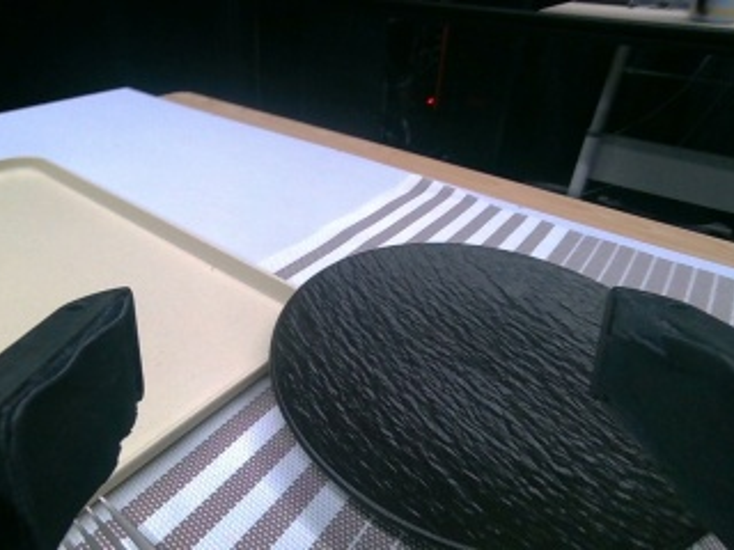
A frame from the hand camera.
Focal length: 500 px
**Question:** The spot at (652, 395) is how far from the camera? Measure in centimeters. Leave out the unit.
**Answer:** 8

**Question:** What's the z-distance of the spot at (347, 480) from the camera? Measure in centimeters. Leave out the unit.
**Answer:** 18

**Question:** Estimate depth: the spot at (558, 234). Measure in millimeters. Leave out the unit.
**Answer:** 410

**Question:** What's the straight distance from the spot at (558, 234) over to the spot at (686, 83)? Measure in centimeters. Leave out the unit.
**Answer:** 143

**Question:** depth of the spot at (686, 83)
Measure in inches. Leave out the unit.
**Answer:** 59

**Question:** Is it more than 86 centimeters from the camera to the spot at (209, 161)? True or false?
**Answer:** false

